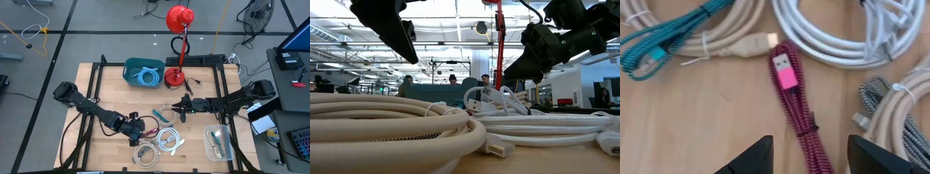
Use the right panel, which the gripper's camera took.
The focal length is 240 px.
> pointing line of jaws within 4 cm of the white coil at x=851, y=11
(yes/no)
no
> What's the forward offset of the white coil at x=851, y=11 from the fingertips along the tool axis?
~0.155 m
